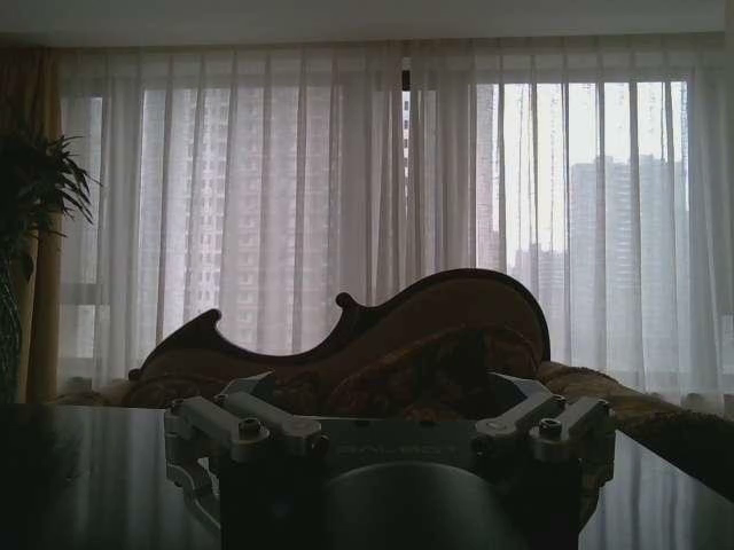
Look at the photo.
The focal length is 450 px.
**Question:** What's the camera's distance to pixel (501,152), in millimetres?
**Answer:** 2346mm

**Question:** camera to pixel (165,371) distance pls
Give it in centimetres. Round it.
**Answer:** 171cm

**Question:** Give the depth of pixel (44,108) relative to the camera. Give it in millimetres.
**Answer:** 2364mm

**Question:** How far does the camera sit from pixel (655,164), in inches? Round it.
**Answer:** 89in

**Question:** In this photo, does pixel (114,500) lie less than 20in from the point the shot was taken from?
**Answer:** Yep

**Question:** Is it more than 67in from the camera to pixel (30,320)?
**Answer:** Yep

